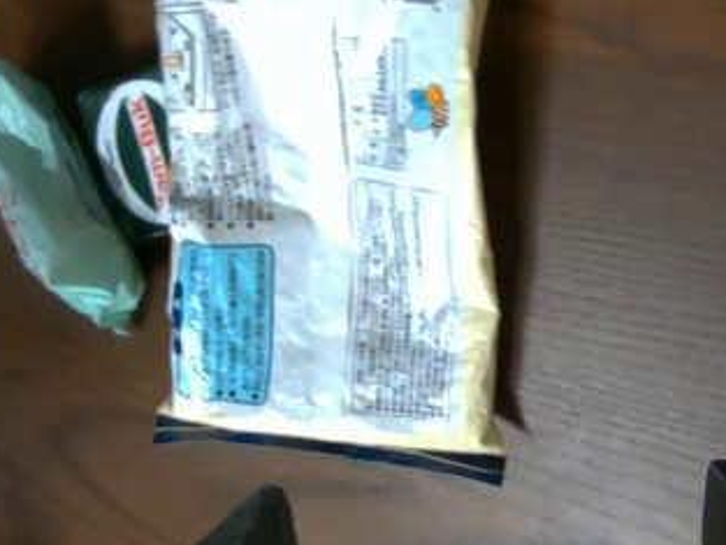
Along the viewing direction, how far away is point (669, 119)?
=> Approximately 8.9 in.
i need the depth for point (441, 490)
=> Approximately 12.1 in.
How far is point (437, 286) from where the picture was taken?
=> Approximately 9.8 in.
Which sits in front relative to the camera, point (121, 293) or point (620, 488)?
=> Point (620, 488).
